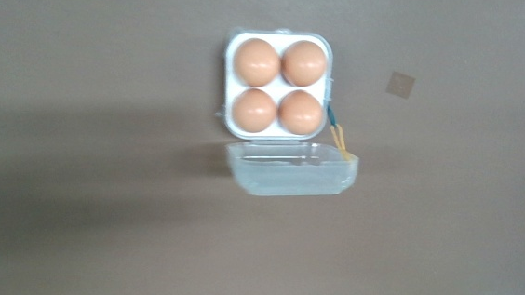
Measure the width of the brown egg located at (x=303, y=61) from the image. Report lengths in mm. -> 39 mm.
